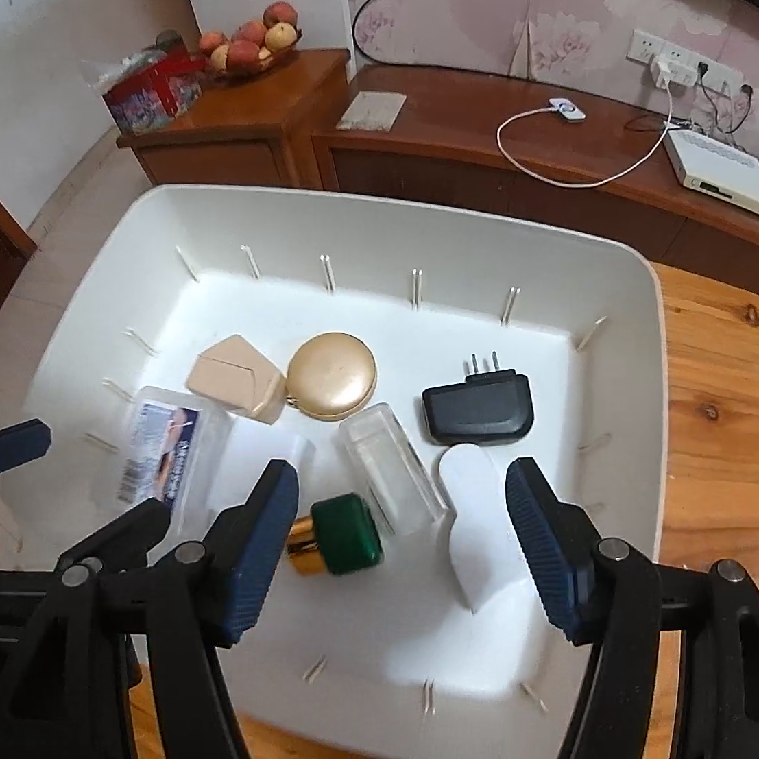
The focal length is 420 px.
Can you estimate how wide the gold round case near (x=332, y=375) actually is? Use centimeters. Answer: 5.3 centimeters
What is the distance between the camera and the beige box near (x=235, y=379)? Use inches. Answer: 9.0 inches
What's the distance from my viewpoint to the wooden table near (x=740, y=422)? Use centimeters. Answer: 22.8 centimeters
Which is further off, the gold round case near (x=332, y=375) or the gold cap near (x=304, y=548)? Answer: the gold round case
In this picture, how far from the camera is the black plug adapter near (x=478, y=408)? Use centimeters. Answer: 21.8 centimeters
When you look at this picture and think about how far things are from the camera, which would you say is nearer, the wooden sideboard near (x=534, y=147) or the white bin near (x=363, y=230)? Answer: the white bin
